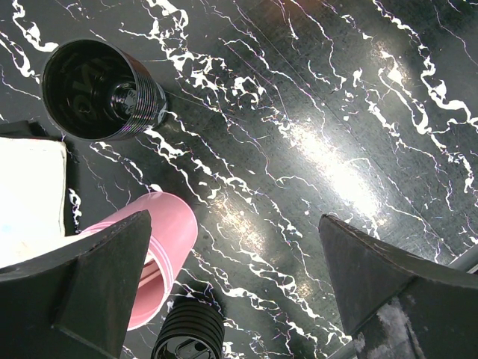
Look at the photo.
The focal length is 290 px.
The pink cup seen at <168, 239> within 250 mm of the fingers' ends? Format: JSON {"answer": true}
